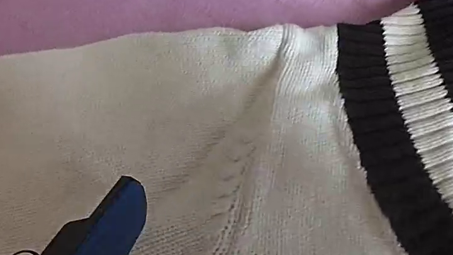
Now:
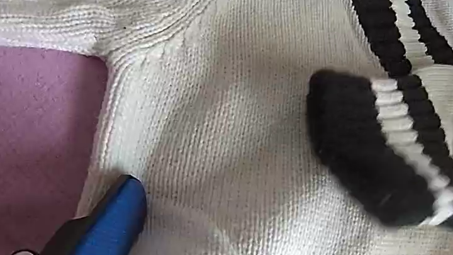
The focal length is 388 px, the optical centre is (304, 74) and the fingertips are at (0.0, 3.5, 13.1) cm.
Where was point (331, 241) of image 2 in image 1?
out of view
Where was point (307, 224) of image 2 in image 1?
out of view
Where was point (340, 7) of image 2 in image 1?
[381, 252]
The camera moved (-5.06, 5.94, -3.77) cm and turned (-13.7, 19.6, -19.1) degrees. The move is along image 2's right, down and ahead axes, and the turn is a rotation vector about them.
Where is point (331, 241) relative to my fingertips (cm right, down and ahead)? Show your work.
Same point in image 1: out of view, so can't triangulate
Depth by eye: about 12.2 cm
Right of the camera: about 0.9 cm
Down from the camera: about 5.6 cm
Offset = (right, down, depth) - fingertips = (0.9, 5.6, 12.2) - (0.0, 3.5, 13.1) = (0.9, 2.1, -0.9) cm
Would the fingertips close on that exact spot? no
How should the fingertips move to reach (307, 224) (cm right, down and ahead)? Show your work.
Same point in image 1: out of view, so can't triangulate
Depth by eye: about 11.9 cm
Right of the camera: about 0.1 cm
Down from the camera: about 4.9 cm
Offset = (right, down, depth) - fingertips = (0.1, 4.9, 11.9) - (0.0, 3.5, 13.1) = (0.1, 1.4, -1.2) cm
Would the fingertips close on that exact spot? maybe
